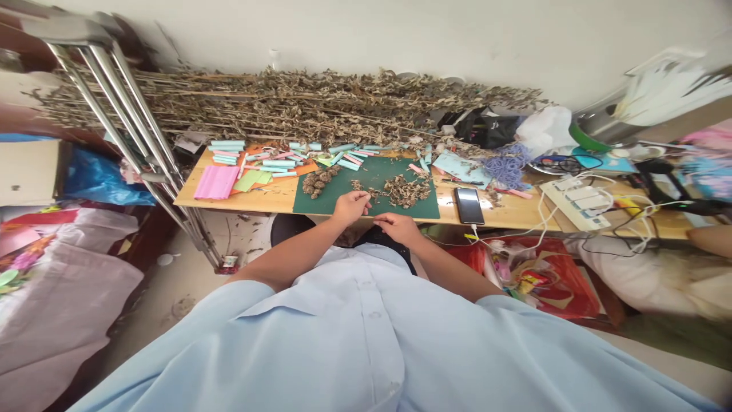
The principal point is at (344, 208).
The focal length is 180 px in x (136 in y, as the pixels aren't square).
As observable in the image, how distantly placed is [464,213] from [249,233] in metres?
1.179

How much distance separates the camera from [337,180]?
1.896ft

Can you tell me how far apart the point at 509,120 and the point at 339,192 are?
642 mm

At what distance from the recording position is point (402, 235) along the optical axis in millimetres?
455

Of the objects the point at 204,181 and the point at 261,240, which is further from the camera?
the point at 261,240

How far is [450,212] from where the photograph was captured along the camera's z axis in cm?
57.6

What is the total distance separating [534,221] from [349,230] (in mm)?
874

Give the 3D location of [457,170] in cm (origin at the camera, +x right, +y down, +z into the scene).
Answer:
(38.6, -17.2, 62.3)

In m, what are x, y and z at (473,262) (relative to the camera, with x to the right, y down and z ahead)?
(0.563, 0.314, 0.796)

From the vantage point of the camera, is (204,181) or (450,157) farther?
(450,157)

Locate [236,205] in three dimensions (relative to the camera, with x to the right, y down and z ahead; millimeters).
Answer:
(-318, -11, 531)

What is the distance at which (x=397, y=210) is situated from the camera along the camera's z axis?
55.6 centimetres

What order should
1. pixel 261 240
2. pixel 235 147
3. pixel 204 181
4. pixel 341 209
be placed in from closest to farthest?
pixel 341 209, pixel 204 181, pixel 235 147, pixel 261 240

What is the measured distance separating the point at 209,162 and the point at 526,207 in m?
1.071

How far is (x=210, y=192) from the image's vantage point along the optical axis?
1.706 ft

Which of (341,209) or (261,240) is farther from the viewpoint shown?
(261,240)

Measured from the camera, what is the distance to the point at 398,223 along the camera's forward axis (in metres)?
0.463

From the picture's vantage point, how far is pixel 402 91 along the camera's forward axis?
0.586 metres

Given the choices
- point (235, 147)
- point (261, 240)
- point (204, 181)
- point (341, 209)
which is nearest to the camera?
point (341, 209)

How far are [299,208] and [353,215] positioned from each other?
0.587ft

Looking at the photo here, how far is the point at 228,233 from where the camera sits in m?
1.172

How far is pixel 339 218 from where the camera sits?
451mm

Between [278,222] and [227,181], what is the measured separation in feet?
0.797
